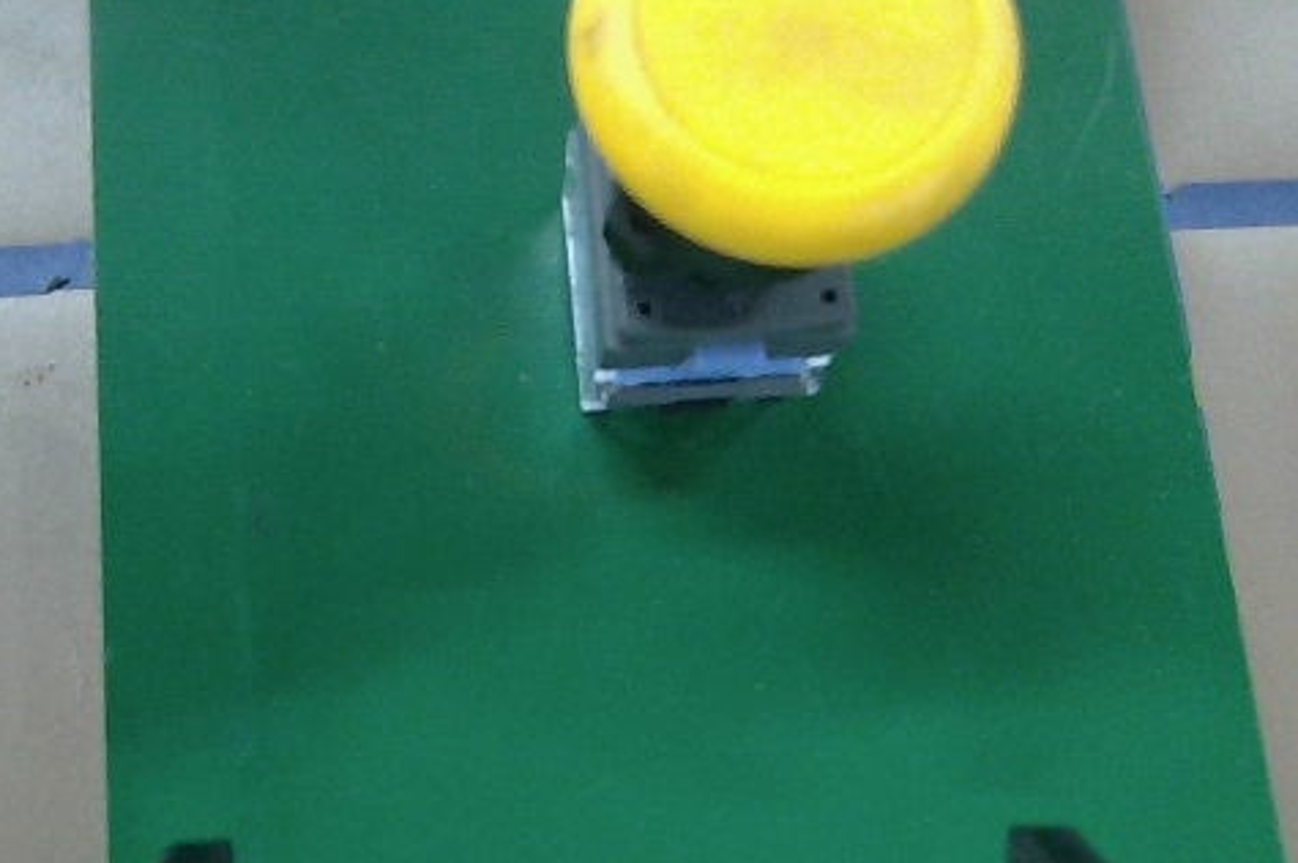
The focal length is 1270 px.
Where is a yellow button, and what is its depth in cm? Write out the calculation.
Position in the image: (796, 64)
Edges: (569, 51), (1017, 51)
Apparent size = 1017 - 569 = 448 px
Actual size ≈ 4.4 cm
Distance from the camera = focal length × actual size / apparent size = 1270 × 4.4 / 448 = 12.5 cm
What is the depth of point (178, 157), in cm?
17.3
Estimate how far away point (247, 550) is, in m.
0.163
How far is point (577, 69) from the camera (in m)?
0.126
